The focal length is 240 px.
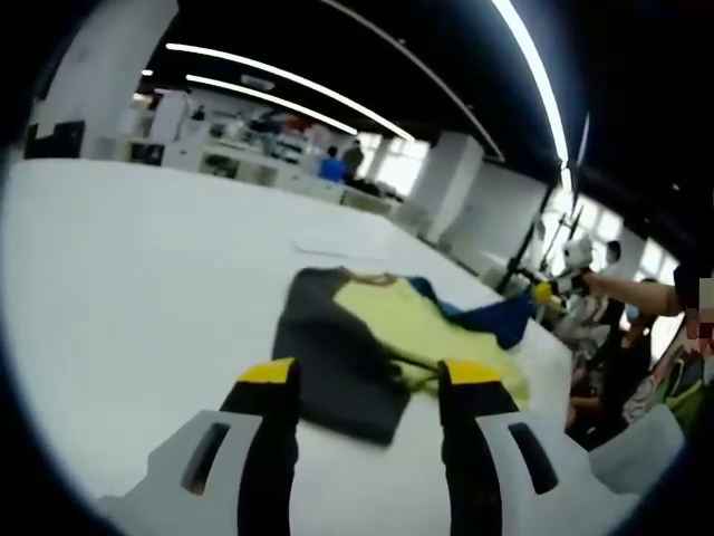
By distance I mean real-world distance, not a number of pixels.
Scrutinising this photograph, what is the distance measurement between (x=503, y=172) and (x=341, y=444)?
17.796 feet

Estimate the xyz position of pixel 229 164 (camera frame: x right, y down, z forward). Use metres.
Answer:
(-2.630, -1.870, 3.723)

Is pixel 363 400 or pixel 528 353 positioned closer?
pixel 363 400

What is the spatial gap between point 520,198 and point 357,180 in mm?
3408

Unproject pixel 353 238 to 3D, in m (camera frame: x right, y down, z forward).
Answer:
(-0.038, -0.069, 0.688)

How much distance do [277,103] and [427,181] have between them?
172.63 inches

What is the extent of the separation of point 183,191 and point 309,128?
6.224m

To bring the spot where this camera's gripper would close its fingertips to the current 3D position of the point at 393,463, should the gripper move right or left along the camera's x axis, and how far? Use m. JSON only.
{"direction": "right", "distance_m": 0.024}

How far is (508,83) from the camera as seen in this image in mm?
1994

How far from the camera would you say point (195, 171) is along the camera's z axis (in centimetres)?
152.8

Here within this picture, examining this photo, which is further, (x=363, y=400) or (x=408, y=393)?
(x=408, y=393)

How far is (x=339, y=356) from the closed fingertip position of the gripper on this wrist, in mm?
115

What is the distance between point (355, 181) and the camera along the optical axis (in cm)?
279.5

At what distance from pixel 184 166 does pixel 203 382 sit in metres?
2.112

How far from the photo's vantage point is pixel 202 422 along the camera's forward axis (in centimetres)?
4.9

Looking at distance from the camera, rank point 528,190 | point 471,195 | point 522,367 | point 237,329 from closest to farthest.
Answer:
point 237,329
point 522,367
point 528,190
point 471,195

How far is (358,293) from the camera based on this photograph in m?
0.386

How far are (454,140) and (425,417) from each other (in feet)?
16.077

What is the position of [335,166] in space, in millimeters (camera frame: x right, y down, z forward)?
(-357, -1095, 2561)

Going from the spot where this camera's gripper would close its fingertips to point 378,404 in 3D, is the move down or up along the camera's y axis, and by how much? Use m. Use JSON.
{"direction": "down", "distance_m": 0.077}

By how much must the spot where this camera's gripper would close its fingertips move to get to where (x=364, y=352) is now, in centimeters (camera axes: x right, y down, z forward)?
(0.0, 4.2, 10.8)

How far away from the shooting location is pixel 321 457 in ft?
0.419

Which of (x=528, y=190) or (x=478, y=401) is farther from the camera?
(x=528, y=190)

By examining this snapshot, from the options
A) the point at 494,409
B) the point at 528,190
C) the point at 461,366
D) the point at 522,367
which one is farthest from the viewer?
the point at 528,190

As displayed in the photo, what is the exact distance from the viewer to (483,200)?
4.464 meters

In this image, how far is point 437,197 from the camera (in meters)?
4.148

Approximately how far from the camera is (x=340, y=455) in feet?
0.443
